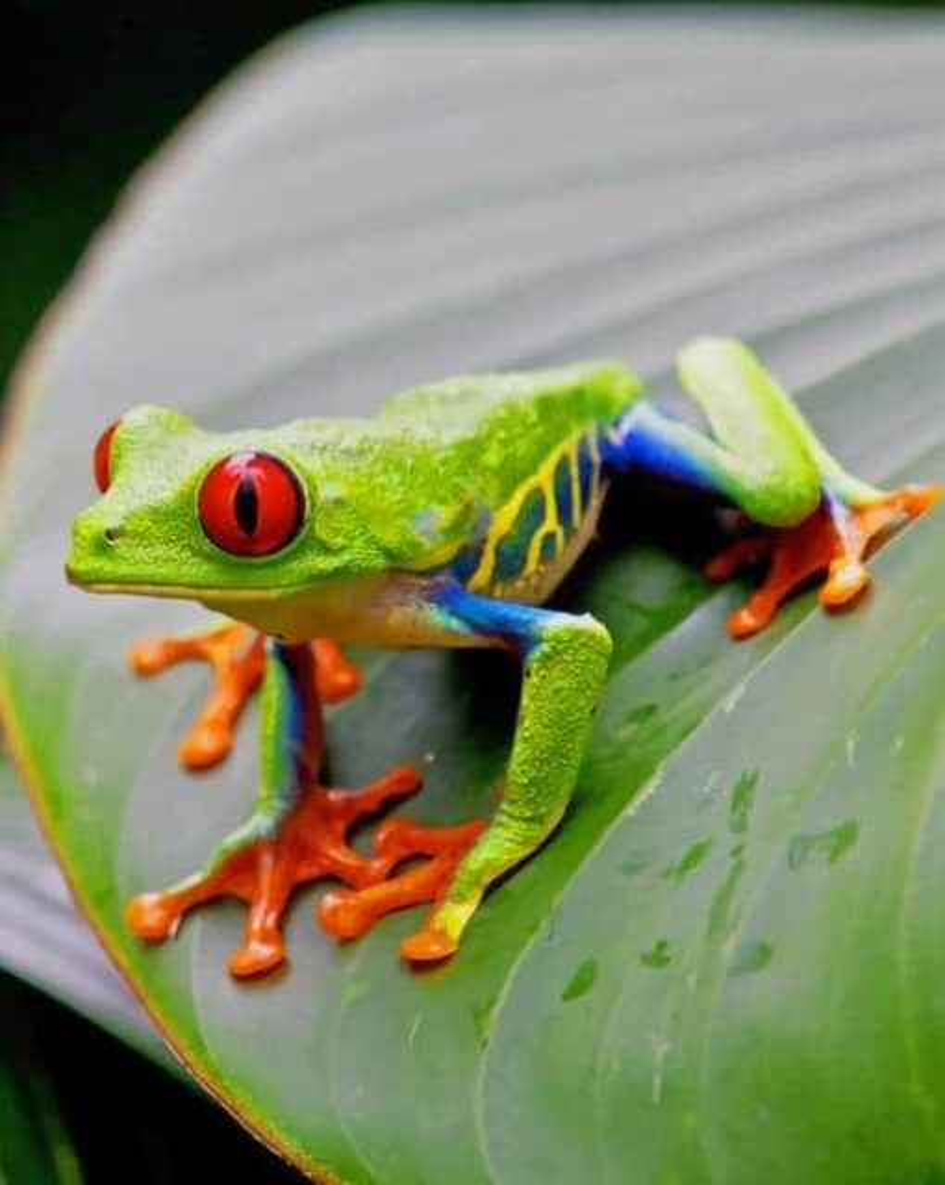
From this photo, how wide is the frog at (438, 581)? 0.028 metres
What is the distance between the camera and the frog at (438, 581)? 0.150 metres
